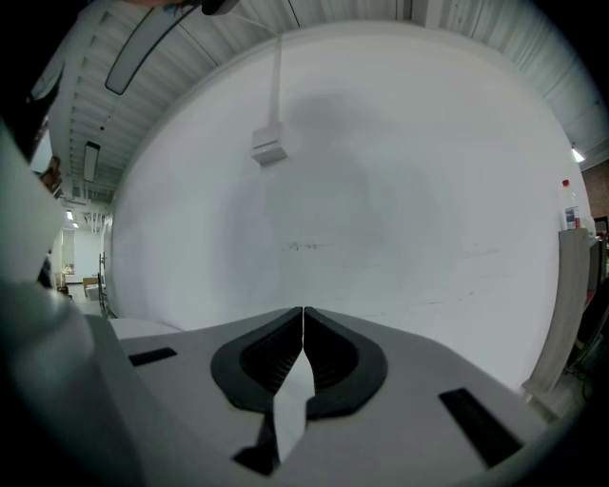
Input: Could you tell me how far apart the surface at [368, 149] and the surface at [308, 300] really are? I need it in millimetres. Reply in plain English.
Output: The surface at [308, 300] lies at a distance from the surface at [368, 149] of about 339 mm.
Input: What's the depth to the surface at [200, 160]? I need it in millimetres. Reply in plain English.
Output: The depth of the surface at [200, 160] is 409 mm.
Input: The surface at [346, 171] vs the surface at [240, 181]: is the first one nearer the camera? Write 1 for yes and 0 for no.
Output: 1
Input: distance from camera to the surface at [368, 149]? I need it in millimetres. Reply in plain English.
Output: The camera depth at the surface at [368, 149] is 259 mm.
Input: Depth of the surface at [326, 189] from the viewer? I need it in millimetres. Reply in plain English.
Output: The surface at [326, 189] appears at a camera distance of 281 mm.
